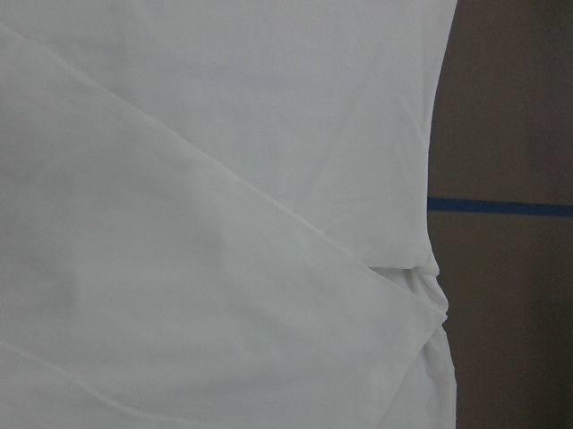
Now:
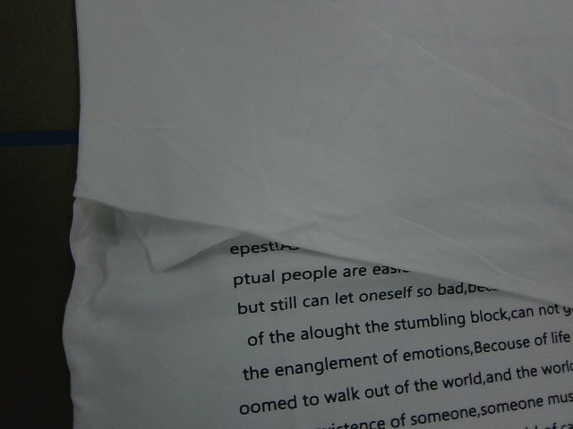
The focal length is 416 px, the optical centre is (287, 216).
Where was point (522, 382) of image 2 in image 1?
out of view
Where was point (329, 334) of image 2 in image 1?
out of view
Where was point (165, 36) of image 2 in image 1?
out of view
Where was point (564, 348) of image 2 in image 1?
out of view
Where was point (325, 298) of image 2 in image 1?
out of view
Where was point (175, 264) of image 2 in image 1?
out of view
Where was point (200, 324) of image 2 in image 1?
out of view
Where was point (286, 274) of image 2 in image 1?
out of view
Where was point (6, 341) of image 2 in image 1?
out of view
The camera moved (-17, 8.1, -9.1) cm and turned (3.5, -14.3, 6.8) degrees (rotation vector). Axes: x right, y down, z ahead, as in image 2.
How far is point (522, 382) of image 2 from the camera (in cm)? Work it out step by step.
Match in image 1: out of view, so can't triangulate
Depth ≈ 31.1 cm
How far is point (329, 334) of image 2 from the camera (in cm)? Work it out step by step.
Match in image 1: out of view, so can't triangulate
Depth ≈ 29.1 cm
